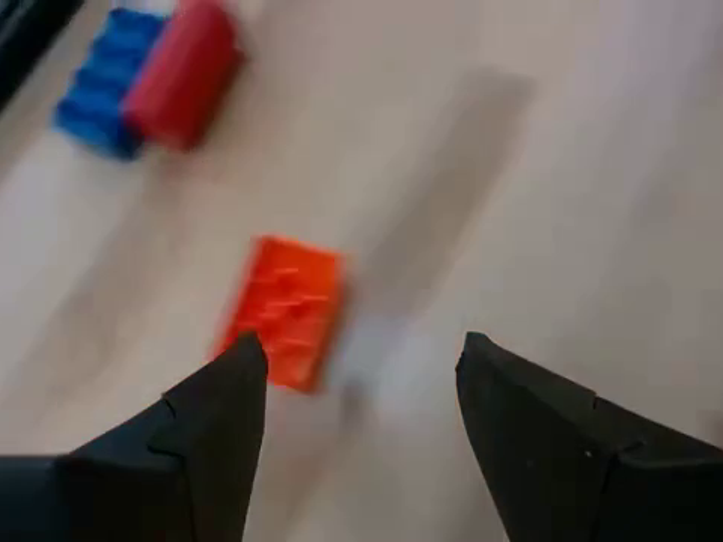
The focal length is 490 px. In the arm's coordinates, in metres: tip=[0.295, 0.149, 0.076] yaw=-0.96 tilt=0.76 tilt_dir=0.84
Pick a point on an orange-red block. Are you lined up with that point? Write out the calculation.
Orange-red block: pixel (285, 312)
Spot straight below the gripper: (385, 398)
Offset right in the image ≈ -0.029 m
Offset up in the image ≈ 0.025 m
Image right, in the arm's axes = (cos(yaw), sin(yaw)) = (cos(-0.96), sin(-0.96)) = (0.574, -0.819)
Image up, in the arm's axes = (-sin(yaw), cos(yaw)) = (0.819, 0.574)
Move = offset right · image right + offset up · image up = -0.029 · (0.574, -0.819) + 0.025 · (0.819, 0.574) = (0.004, 0.038) m
Target = tip + move = (0.295, 0.149) + (0.004, 0.038) = (0.299, 0.187) m
Length of the move = √(0.004² + 0.038²) = 0.038 m
Lined up (within 0.02 m)? 0.038 ≥ 0.02, so no
